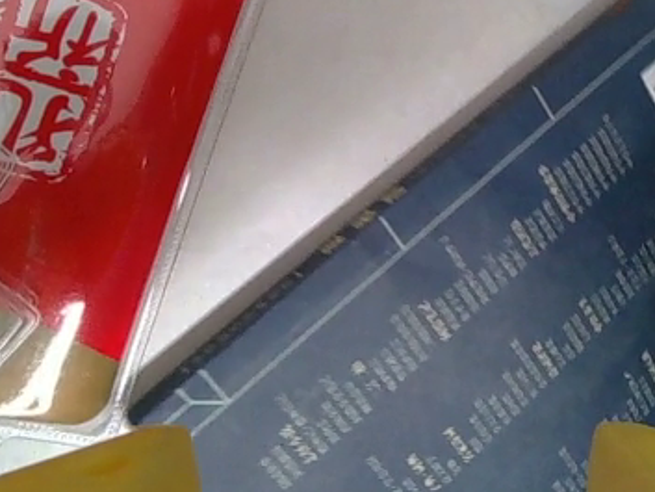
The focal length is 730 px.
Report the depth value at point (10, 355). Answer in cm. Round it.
14 cm

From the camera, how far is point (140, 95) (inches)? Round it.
5 in

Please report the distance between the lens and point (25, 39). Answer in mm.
128 mm

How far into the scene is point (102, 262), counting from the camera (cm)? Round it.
14 cm

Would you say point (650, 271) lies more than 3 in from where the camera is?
Yes

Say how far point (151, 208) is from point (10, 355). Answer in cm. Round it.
4 cm

